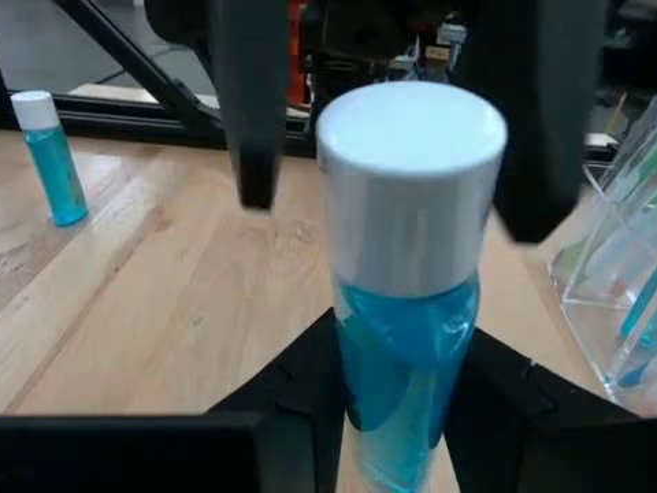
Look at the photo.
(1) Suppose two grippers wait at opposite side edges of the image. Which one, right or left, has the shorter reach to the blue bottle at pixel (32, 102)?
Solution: left
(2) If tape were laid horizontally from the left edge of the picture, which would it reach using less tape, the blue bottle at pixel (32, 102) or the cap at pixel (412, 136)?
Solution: the blue bottle
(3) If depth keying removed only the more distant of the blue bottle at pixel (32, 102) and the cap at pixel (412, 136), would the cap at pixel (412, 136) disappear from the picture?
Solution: no
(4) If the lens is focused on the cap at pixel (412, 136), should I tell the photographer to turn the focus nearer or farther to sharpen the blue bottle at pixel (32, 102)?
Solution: farther
